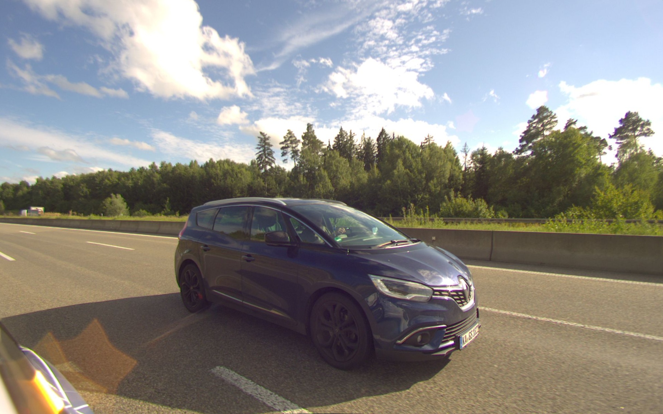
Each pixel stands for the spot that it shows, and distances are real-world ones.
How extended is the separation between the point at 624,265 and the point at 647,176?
5571 centimetres

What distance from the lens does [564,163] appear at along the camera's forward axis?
5014 cm

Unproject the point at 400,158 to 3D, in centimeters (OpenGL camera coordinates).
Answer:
(1386, 864, -6488)

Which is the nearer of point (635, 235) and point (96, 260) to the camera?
point (635, 235)

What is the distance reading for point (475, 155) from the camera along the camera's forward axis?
6509 cm

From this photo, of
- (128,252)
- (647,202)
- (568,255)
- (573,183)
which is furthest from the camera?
(573,183)

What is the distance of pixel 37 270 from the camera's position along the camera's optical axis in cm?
892

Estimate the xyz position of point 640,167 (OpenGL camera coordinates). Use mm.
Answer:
(44319, 5230, -48629)

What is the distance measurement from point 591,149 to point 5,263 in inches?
2494

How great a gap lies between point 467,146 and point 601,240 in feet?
193

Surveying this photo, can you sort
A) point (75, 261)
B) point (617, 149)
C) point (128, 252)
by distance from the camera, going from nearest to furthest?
point (75, 261), point (128, 252), point (617, 149)

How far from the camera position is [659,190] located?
44.1 meters

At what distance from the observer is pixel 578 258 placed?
8.18 m

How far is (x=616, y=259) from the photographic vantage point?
778 cm

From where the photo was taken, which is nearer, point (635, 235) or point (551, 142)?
point (635, 235)

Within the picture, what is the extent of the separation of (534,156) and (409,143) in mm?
21685

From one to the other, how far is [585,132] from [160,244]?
61.1 m

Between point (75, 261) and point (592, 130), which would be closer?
point (75, 261)

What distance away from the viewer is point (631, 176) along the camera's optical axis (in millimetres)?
48000

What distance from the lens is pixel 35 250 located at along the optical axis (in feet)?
45.6

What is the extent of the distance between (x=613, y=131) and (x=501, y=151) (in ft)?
72.1

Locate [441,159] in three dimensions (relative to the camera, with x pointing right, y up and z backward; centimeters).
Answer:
(1865, 739, -5599)

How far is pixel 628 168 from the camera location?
48883mm
